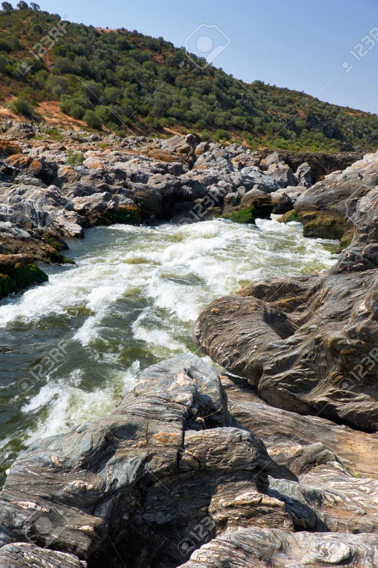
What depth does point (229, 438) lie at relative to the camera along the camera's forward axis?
3686 millimetres

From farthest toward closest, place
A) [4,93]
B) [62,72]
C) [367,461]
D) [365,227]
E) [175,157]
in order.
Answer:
[62,72] → [4,93] → [175,157] → [365,227] → [367,461]

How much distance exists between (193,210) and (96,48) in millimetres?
56571

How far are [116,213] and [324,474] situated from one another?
68.5 ft

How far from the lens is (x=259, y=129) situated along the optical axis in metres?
66.3

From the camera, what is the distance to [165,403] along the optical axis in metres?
4.19

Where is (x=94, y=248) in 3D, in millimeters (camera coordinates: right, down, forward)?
(-4602, -1724, 18188)

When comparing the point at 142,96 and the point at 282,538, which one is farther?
the point at 142,96

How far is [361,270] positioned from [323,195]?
49.0ft

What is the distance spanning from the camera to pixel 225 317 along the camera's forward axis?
8.71 meters

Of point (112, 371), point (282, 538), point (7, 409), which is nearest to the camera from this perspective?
point (282, 538)

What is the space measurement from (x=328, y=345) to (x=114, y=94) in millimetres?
56886

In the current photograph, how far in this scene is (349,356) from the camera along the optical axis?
6047mm

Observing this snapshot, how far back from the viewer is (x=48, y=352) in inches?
367

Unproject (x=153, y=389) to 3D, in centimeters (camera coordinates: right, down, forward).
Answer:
(-43, 128, 456)

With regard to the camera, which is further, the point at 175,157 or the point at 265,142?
the point at 265,142

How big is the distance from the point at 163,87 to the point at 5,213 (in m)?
57.0

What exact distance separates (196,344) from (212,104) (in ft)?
220

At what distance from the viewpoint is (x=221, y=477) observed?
356 centimetres

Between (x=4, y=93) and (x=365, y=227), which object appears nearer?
(x=365, y=227)

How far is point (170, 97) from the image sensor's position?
60906 mm

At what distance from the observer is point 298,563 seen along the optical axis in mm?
2672

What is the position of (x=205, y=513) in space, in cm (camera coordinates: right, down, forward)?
(15, 212, 348)
